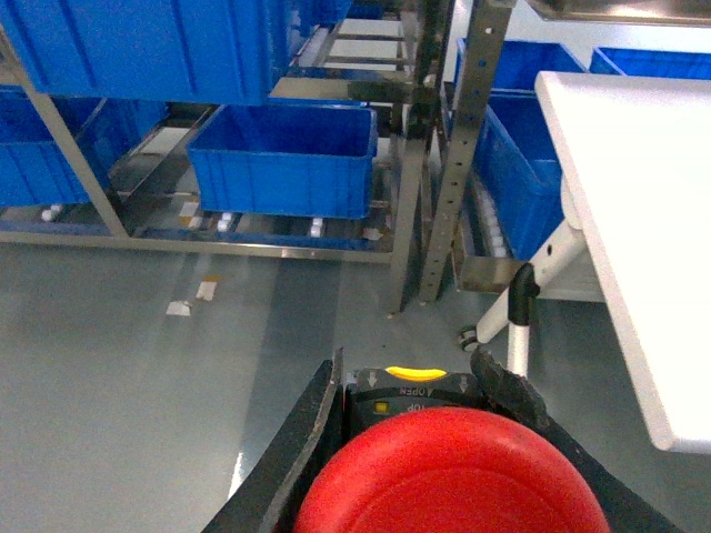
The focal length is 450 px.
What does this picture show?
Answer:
A black gripper with a smooth red object in front of it is seen above a grey floor, with bins on a metal rack behind and a table to the right.
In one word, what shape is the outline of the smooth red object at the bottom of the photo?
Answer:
Round
Is the spot at (444, 472) nearer than 3cm to the camera or not? True or false?
Answer:
false
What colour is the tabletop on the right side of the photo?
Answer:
White
Give me the range from the camera to the caster at (469, 339). Report lengths in cm. Reply in plain English.
Answer:
Looks like 112.6cm.
